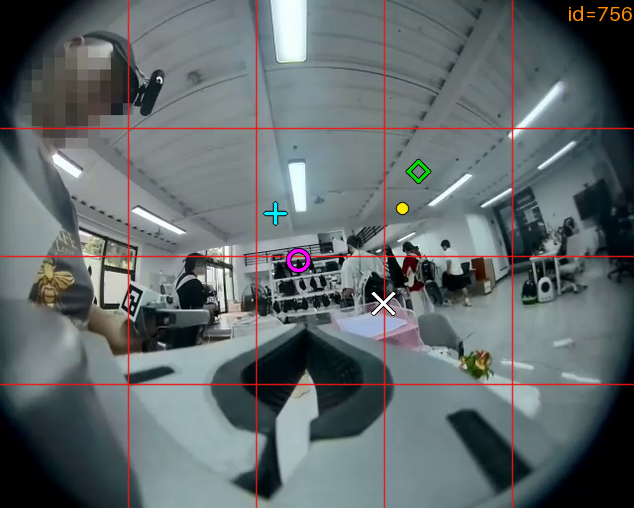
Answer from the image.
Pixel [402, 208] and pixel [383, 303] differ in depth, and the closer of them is pixel [383, 303].
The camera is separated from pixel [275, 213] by 332 cm.
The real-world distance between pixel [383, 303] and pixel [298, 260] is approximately 280 cm.
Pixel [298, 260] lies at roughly 339 cm from the camera.
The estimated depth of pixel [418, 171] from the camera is 228 cm.
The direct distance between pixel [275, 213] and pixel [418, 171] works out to 312 cm.
